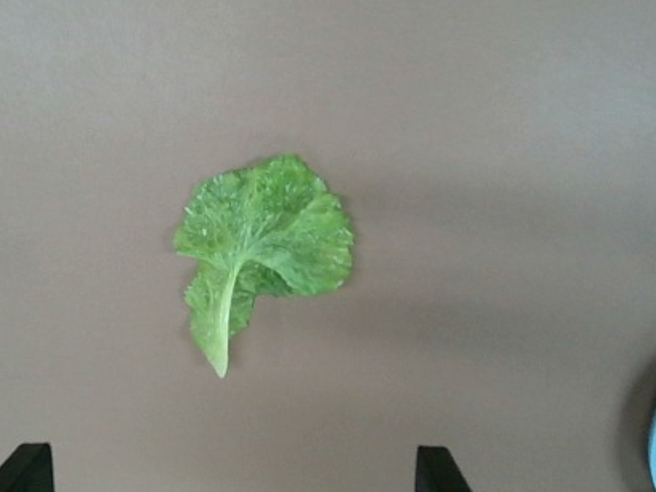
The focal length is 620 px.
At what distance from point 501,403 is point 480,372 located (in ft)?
0.110

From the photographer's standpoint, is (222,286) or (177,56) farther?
(222,286)

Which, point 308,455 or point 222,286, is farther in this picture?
point 308,455

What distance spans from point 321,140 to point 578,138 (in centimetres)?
19.4

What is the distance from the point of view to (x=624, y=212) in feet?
1.649

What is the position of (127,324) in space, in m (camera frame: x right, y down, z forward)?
(-0.160, 0.063, 0.482)

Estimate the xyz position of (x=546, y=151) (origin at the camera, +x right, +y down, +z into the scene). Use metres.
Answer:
(0.164, -0.072, 0.486)

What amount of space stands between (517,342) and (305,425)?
0.608 ft

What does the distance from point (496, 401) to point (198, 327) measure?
25.3 centimetres

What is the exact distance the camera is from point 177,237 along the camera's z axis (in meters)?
0.469

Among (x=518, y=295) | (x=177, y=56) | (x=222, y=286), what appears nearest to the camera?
(x=177, y=56)

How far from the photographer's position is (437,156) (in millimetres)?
479

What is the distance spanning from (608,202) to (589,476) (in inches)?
9.33

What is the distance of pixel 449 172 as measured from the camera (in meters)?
0.482

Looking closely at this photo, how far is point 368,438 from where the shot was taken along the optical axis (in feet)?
1.717

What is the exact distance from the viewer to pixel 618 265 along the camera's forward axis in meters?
0.511

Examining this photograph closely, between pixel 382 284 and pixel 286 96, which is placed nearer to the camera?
pixel 286 96

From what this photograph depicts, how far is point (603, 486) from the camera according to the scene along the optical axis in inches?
21.79

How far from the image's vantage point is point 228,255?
46.4 cm

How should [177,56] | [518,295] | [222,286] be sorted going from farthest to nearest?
[518,295] → [222,286] → [177,56]

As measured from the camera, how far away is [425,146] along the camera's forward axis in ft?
1.561

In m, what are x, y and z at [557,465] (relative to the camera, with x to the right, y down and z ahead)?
(0.194, 0.187, 0.545)

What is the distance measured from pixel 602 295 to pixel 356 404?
21.5cm
